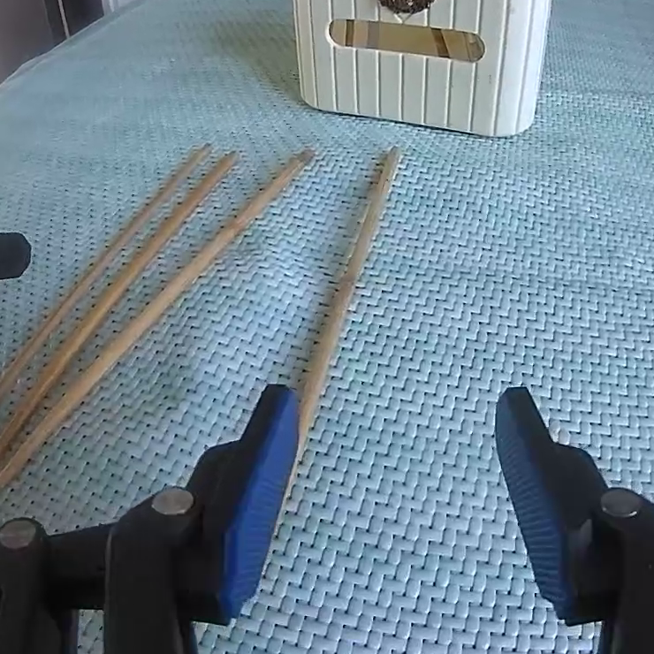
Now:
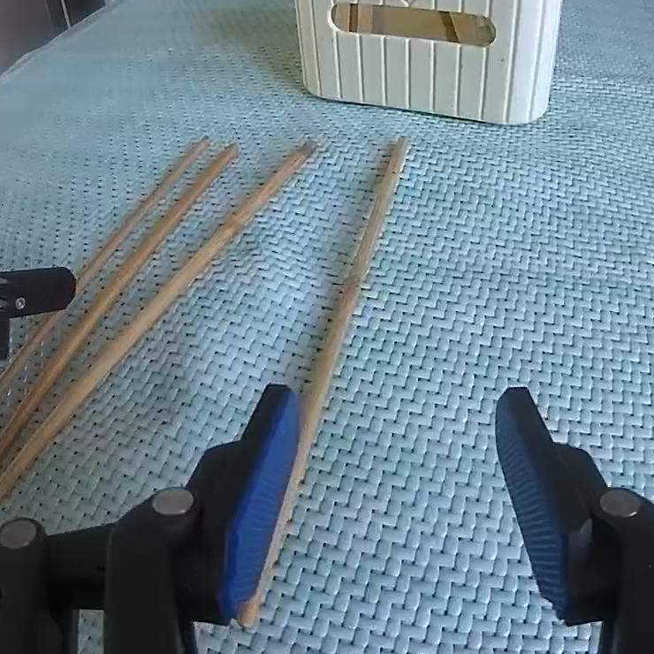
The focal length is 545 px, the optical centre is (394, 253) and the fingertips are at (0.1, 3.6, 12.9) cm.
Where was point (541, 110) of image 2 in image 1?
[527, 122]
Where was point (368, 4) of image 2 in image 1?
[364, 21]
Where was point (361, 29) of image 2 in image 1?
[357, 44]
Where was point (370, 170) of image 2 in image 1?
[364, 178]
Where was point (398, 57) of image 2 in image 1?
[391, 71]
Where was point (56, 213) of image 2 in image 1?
[62, 214]
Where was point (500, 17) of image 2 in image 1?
[489, 34]
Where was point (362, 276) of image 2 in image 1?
[357, 275]
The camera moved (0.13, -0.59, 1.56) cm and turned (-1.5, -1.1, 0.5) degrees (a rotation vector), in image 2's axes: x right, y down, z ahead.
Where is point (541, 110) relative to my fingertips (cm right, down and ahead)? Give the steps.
Match in image 1: (527, 122)
Lens distortion: small
With the camera's turn undone = (527, 122) rotated by (1.5, 1.1, -0.5) degrees = (538, 105)
Shift in y = 105 - 110 = -5 px, too small to triangulate
Depth by eye ≈ 31.0 cm
Right of the camera ≈ 8.8 cm
Down from the camera ≈ -8.6 cm
Offset = (right, down, depth) - fingertips = (8.8, -8.6, 31.0) - (0.1, 3.6, 12.9) = (8.7, -12.2, 18.1) cm
Between the fingers? no
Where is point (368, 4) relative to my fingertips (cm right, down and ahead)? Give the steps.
Match in image 1: (364, 21)
Lens distortion: too large to triangulate
Depth by eye ≈ 28.1 cm
Right of the camera ≈ -1.4 cm
Down from the camera ≈ -13.9 cm
Offset = (right, down, depth) - fingertips = (-1.4, -13.9, 28.1) - (0.1, 3.6, 12.9) = (-1.5, -17.5, 15.2) cm
Between the fingers? no
